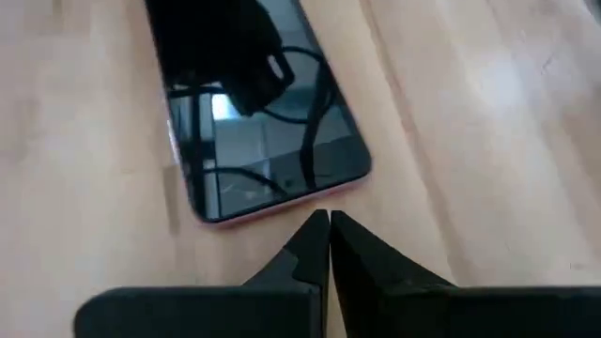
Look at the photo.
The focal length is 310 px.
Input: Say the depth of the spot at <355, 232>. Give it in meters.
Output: 0.085m
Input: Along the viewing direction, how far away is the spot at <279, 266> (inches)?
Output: 2.6in
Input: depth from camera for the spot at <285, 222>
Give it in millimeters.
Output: 112mm
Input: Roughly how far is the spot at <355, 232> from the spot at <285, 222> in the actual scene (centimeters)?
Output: 3.5cm
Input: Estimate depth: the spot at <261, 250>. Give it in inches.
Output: 4.3in
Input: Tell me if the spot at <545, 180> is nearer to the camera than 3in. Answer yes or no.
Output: No
